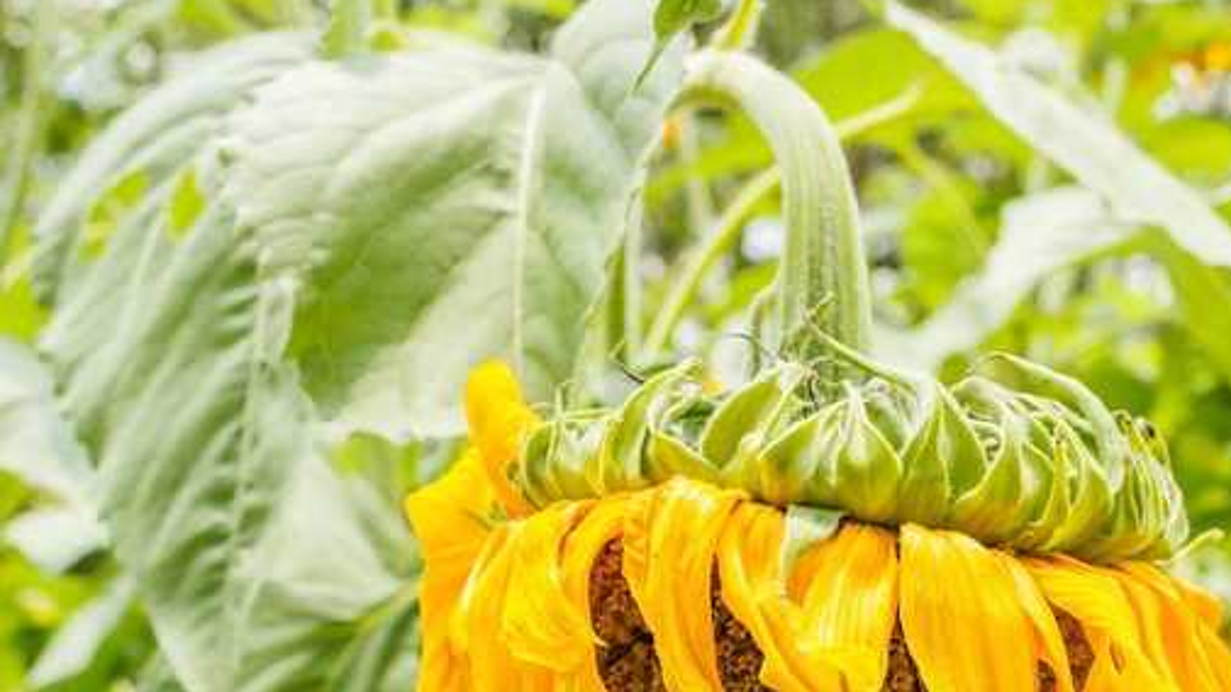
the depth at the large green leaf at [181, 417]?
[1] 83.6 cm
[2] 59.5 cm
1

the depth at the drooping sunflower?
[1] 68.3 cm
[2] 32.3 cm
1

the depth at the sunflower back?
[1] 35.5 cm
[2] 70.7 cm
2

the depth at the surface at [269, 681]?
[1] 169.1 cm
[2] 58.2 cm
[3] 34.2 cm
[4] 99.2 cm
4

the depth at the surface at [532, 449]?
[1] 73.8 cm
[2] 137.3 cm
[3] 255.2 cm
1

